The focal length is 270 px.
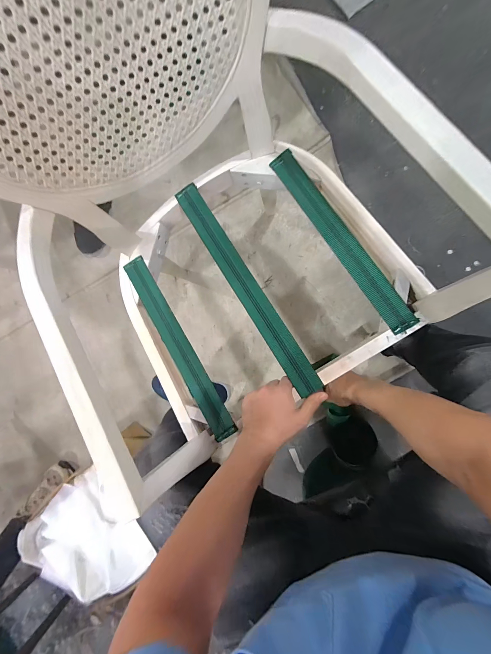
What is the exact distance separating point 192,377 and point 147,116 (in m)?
0.423

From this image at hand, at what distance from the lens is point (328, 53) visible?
334 millimetres

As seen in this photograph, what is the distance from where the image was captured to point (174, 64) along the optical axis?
34.4 cm

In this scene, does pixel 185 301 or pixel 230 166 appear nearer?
pixel 230 166

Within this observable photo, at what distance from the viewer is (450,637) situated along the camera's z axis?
181 millimetres

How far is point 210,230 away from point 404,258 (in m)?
0.358

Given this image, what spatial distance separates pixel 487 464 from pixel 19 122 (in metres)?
0.629

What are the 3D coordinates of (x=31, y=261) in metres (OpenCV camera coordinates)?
(-0.302, -0.092, 0.379)

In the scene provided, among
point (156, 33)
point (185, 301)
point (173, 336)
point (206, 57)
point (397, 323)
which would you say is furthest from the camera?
point (185, 301)

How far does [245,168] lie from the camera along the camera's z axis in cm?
52.7

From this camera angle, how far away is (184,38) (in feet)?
1.068

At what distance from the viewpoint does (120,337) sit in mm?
1034

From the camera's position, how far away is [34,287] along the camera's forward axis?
1.222 ft

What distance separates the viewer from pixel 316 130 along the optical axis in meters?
0.903

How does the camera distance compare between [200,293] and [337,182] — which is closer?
[337,182]

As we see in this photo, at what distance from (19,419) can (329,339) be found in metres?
1.231

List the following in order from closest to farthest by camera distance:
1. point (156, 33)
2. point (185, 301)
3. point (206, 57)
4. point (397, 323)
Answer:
point (156, 33), point (206, 57), point (397, 323), point (185, 301)

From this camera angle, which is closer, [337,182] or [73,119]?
[73,119]

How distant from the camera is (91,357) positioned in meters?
1.016

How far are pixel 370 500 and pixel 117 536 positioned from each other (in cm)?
69.9

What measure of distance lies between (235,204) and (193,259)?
9.65 inches

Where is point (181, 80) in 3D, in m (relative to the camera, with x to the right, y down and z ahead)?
(-0.086, -0.333, 0.362)

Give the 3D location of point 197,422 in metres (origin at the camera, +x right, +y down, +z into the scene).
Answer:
(-0.093, 0.183, 0.516)
